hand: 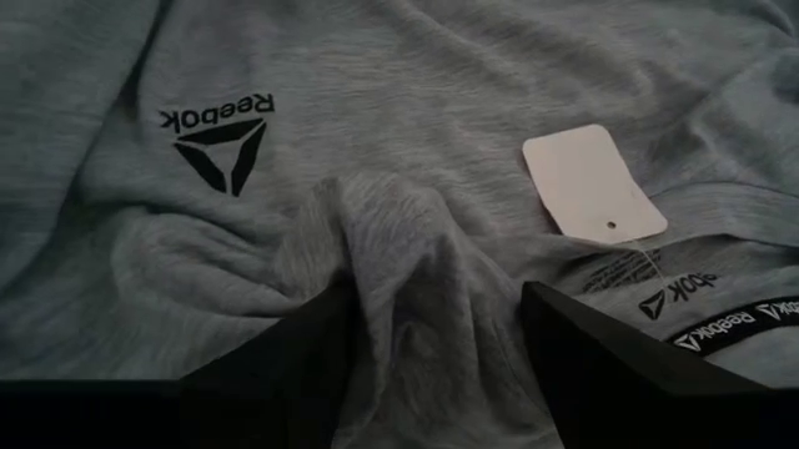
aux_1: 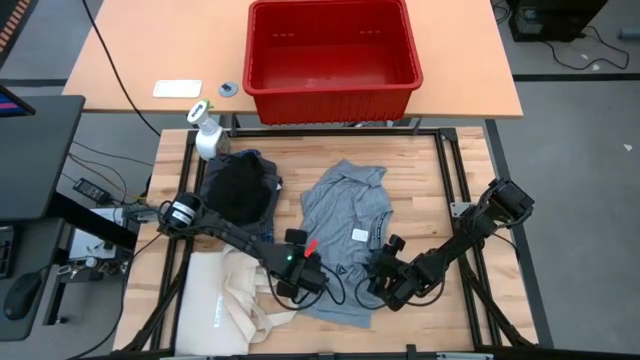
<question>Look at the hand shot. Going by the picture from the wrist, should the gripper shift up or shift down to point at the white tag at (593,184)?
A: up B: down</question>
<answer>A</answer>
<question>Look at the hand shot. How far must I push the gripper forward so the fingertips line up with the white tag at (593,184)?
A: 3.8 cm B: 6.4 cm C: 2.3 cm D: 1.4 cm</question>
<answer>B</answer>
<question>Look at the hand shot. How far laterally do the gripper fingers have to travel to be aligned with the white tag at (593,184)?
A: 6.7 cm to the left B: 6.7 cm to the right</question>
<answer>B</answer>
